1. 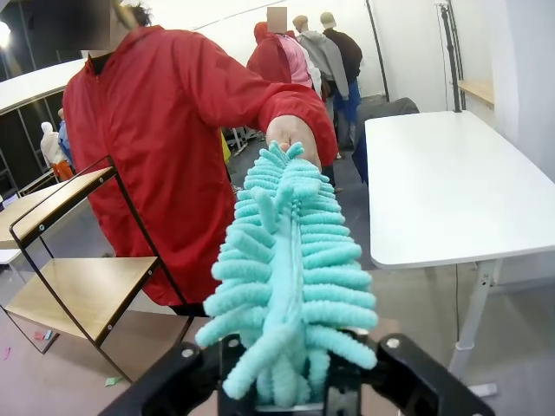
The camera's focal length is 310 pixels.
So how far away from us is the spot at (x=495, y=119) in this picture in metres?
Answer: 1.222
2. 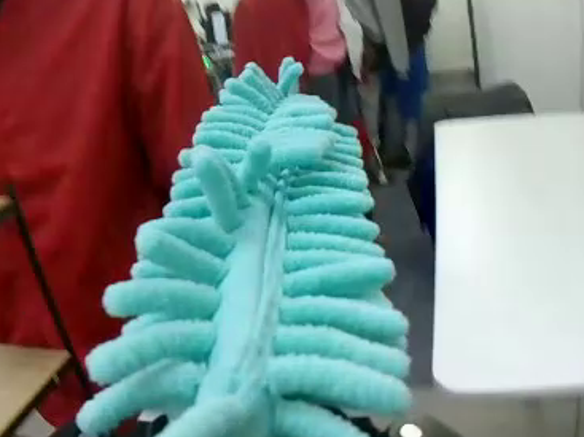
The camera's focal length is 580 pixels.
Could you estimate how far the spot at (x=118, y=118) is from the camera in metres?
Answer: 0.669
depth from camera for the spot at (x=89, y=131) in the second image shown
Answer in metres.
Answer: 0.653
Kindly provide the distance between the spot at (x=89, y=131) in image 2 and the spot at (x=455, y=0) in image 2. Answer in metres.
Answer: 4.366
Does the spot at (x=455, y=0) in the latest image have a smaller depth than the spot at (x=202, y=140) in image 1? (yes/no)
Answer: No
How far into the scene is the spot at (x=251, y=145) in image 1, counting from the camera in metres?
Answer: 4.638
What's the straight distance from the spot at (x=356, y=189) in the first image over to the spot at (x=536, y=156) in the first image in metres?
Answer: 1.676
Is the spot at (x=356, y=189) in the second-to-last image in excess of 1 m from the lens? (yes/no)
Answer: Yes
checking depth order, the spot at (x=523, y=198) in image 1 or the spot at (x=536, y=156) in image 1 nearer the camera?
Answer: spot at (x=523, y=198) in image 1
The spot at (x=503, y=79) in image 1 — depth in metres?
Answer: 1.024
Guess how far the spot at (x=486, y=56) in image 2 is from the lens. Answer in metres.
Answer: 3.440
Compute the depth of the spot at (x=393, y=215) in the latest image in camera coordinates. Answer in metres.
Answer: 3.001
